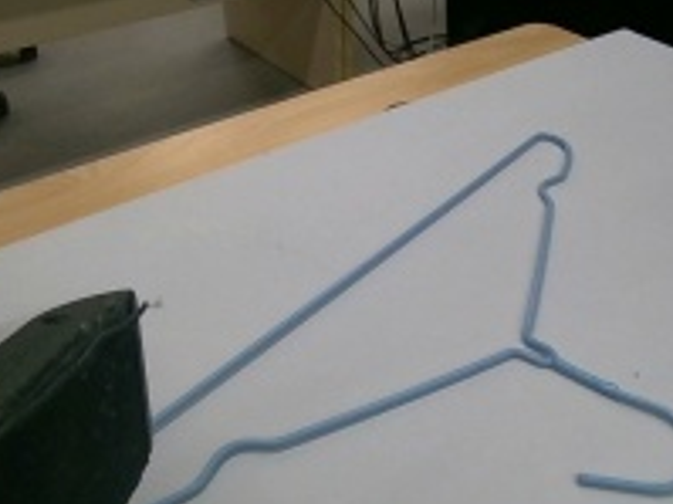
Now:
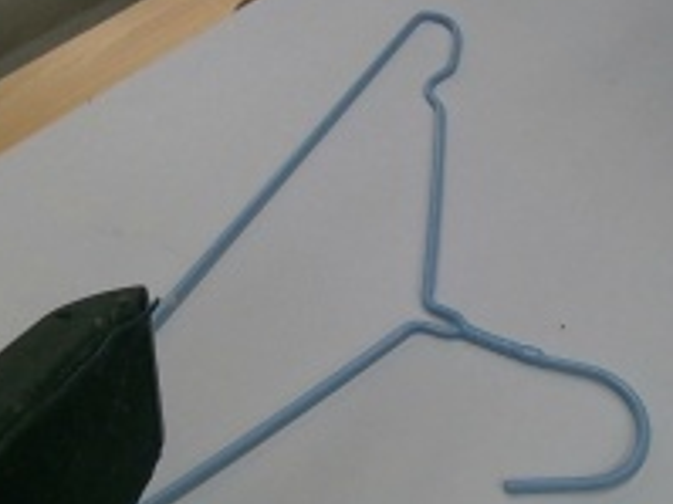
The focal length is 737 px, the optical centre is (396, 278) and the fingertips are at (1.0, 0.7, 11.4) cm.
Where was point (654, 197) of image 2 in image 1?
out of view
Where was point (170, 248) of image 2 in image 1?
[321, 266]
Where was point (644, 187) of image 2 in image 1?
out of view
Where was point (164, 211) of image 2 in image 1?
[316, 239]
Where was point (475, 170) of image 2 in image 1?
[575, 252]
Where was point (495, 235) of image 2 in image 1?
[587, 300]
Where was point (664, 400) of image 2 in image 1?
out of view
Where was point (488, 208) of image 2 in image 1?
[583, 280]
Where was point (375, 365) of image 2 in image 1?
[476, 376]
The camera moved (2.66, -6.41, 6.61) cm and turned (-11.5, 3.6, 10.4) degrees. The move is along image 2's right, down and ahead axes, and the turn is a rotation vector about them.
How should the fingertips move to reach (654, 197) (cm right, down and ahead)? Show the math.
Same point in image 1: out of view, so can't triangulate
Depth by eye ≈ 33.6 cm
Right of the camera = (x - centre x) · depth / focal length = (654 - 396) · 33.6 / 737 = 11.8 cm
Down from the camera = (y - centre y) · depth / focal length = (197 - 278) · 33.6 / 737 = -3.7 cm
Offset = (right, down, depth) - fingertips = (11.8, -3.7, 33.6) - (1.0, 0.7, 11.4) = (10.8, -4.4, 22.2) cm
Is that point where the fingertips would close? no
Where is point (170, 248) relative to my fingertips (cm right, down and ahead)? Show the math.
Same point in image 1: (321, 266)
Lens distortion: small
With the camera's turn undone = (321, 266) rotated by (11.5, -3.6, -10.4) degrees = (257, 134)
Shift in y = 134 - 248 = -114 px
Pixels from centre = 134 - 278 = -144 px
Depth = (focal length · move down - pixels from centre · move ahead) / shift = (737 · (-6.41) - (-144) · 6.61) / (-114) = (-4724.17 - (-951.84)) / (-114) = -3772.33 / (-114) = 33.1 cm
Right of the camera = (x - centre x) · depth / focal length = (170 - 396) · 33.1 / 737 = -10.2 cm
Down from the camera = (y - centre y) · depth / focal length = (248 - 278) · 33.1 / 737 = -1.3 cm
Offset = (right, down, depth) - fingertips = (-10.2, -1.3, 33.1) - (1.0, 0.7, 11.4) = (-11.2, -2.0, 21.7) cm
Is that point where the fingertips would close? no
